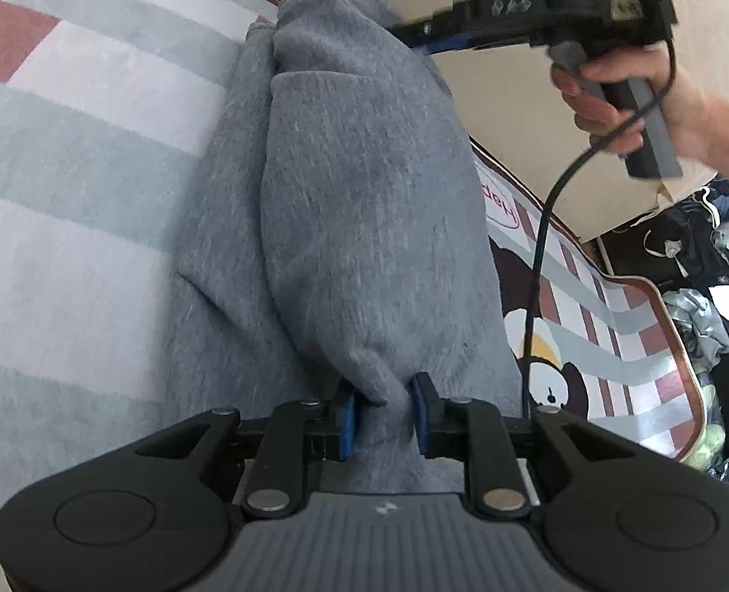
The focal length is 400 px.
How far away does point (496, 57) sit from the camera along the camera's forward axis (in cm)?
41.7

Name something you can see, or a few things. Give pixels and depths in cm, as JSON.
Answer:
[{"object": "checked mat", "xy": [67, 184], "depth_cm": 15.3}, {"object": "grey garment", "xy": [358, 217], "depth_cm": 16.3}]

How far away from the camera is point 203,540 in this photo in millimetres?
50

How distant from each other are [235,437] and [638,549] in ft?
0.291

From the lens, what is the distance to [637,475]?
0.193ft

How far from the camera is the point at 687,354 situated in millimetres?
733

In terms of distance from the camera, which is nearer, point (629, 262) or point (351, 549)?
point (351, 549)

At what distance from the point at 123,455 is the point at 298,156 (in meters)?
0.148

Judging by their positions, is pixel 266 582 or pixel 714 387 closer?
pixel 266 582

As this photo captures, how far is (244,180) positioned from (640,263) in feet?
3.276

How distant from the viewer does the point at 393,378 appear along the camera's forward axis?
13.9cm

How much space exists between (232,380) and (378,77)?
0.167m

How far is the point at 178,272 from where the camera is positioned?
0.175 metres

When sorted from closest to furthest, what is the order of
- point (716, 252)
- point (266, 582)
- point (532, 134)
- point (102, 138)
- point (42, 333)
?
point (266, 582), point (42, 333), point (102, 138), point (532, 134), point (716, 252)

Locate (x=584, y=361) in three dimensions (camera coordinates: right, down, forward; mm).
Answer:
(342, 100, 557)

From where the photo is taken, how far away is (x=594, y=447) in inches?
3.05

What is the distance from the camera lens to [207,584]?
42 mm

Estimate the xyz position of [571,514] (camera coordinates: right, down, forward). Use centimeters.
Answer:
(3.4, 3.6, 5.3)
